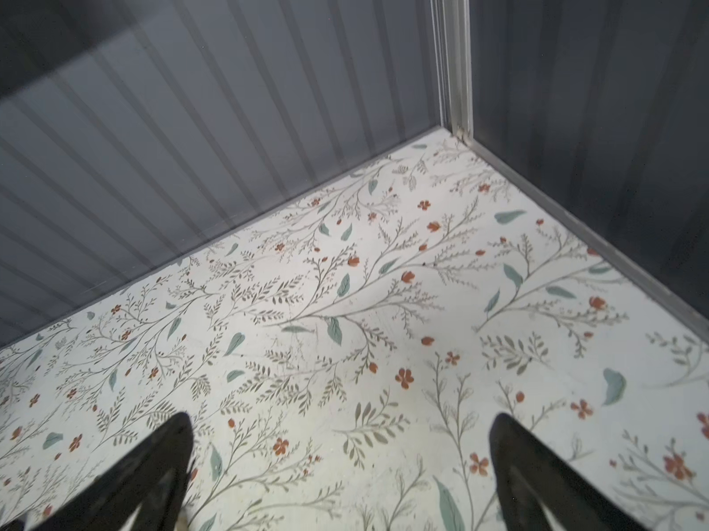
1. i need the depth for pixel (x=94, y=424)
It's 35.4 cm away.
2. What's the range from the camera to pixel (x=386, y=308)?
Roughly 32.5 cm.
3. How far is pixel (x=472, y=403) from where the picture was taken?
It's roughly 25.0 cm from the lens.
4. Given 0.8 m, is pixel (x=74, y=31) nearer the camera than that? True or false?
True
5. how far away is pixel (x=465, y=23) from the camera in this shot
Looks like 40.6 cm.
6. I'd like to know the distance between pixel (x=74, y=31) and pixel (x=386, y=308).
45.6 cm or so.
